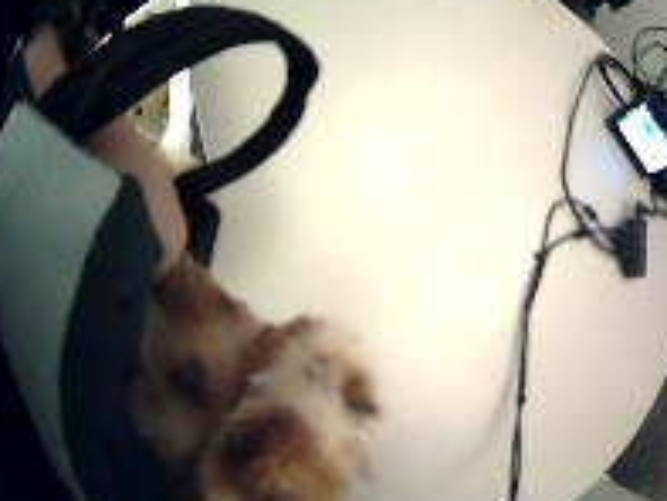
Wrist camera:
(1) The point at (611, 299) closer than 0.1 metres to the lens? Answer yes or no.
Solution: no
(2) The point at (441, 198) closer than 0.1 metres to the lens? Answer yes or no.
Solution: no
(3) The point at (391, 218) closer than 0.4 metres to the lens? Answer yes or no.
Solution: yes
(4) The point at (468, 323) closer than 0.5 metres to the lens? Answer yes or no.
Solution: yes
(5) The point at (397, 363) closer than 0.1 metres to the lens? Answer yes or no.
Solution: no
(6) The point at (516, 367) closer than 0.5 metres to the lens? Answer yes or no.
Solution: yes
